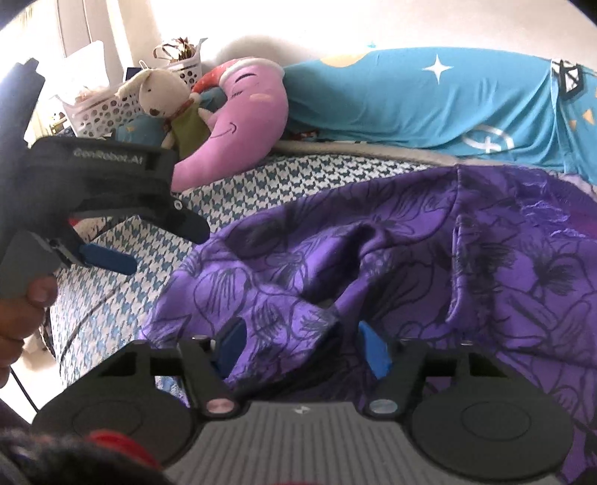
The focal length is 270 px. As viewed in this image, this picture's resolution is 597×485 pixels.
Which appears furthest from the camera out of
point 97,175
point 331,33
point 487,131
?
point 331,33

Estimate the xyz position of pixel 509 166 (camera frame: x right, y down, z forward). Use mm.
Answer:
(225, -99, 226)

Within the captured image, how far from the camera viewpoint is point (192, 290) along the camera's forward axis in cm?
21.0

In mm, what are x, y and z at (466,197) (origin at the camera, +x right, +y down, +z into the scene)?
(159, -58, 228)

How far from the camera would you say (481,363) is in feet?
0.236

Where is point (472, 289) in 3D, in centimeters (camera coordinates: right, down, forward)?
(10.6, 1.9, 14.8)

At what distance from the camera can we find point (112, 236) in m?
0.361

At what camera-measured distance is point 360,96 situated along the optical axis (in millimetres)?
401

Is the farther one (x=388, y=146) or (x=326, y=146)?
(x=326, y=146)

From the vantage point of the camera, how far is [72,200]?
0.102 meters

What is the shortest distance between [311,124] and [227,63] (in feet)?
0.802

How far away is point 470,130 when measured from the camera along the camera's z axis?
0.302 meters

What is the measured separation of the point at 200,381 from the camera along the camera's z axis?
67 millimetres

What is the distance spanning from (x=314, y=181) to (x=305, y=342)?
0.265m

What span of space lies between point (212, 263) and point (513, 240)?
0.829 ft

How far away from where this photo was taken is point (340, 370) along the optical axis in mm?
148

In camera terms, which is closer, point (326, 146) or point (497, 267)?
point (497, 267)

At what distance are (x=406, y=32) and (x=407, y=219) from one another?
394 mm

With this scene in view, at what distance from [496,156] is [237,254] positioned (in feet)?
1.158

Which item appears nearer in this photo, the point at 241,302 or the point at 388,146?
the point at 241,302

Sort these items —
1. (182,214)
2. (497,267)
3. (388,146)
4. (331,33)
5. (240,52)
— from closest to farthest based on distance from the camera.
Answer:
(182,214)
(497,267)
(388,146)
(331,33)
(240,52)

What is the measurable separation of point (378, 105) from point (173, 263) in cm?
38.1

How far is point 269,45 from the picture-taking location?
1.790 feet
